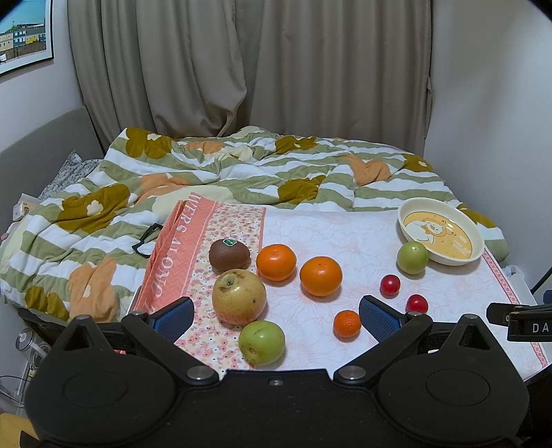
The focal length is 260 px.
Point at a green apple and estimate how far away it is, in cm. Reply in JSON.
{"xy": [261, 342], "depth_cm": 26.5}
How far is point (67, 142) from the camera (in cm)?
102.3
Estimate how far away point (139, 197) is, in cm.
89.8
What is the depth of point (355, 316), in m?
0.306
